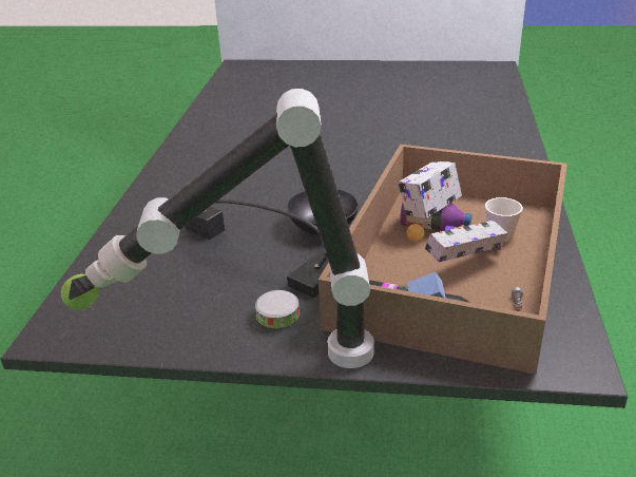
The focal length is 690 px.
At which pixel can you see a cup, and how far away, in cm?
(504, 210), 158.1 cm

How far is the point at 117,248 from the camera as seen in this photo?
110.7 cm

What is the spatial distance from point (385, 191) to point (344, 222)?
528 millimetres

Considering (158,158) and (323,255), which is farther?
(158,158)

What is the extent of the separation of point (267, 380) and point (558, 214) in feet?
2.240

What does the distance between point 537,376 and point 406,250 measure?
441 mm

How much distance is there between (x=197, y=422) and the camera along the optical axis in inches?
81.83

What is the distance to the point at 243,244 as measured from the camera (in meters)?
1.598

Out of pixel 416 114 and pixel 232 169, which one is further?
pixel 416 114

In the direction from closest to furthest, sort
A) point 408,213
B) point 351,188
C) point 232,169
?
1. point 232,169
2. point 408,213
3. point 351,188

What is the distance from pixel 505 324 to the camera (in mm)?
1175

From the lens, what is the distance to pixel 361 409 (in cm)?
209.3

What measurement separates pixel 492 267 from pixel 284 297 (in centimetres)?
45.4

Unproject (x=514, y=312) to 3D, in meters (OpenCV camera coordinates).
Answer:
(0.330, 0.125, 1.164)

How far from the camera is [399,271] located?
147.7 centimetres

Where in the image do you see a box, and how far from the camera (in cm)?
(429, 189), 151.9 cm

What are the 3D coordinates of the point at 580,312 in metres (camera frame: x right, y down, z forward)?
(0.510, 0.144, 1.342)

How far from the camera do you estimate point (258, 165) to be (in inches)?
40.83

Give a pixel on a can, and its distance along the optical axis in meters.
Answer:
(277, 309), 1.333 meters

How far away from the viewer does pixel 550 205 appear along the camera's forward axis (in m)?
1.670
